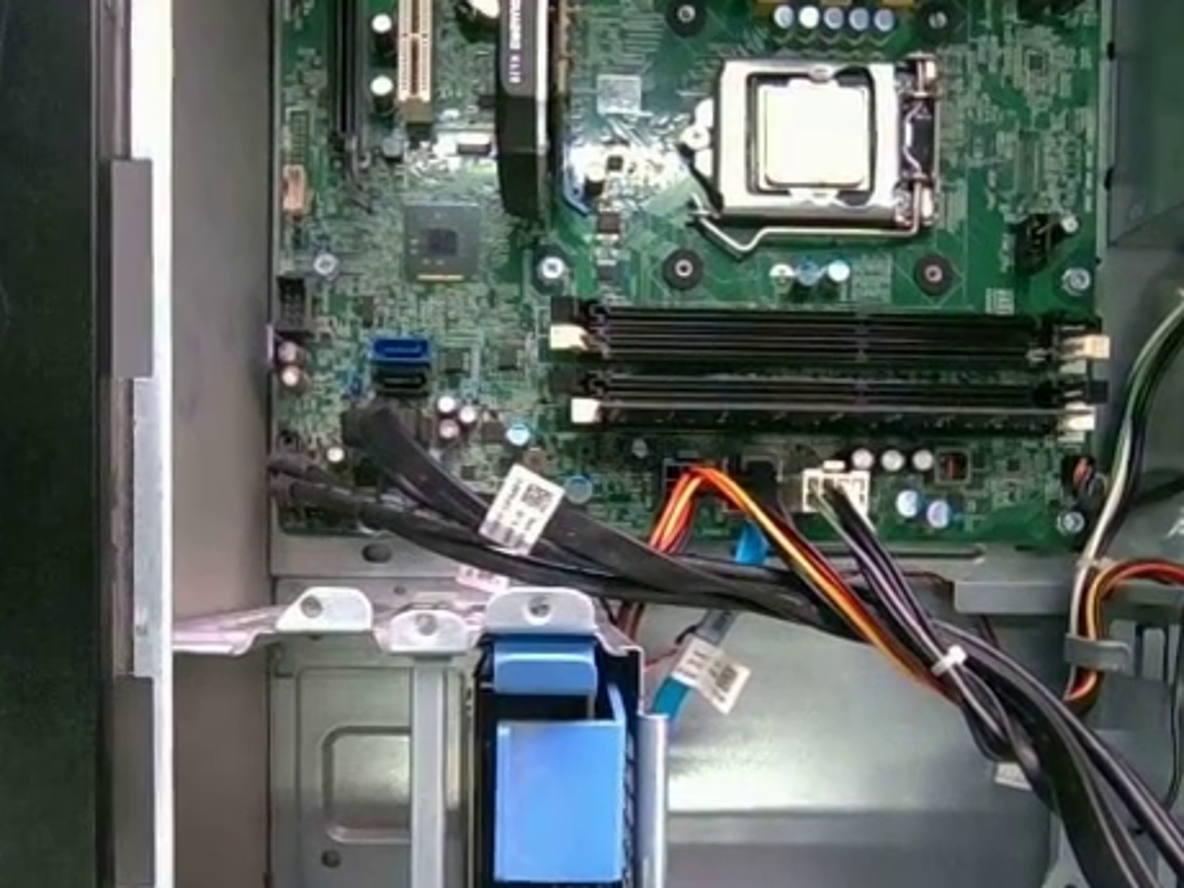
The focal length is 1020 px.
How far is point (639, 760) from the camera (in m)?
0.176
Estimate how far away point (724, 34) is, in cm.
29.8
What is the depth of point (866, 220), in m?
0.298
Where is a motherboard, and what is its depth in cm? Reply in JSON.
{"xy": [634, 225], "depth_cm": 30.0}
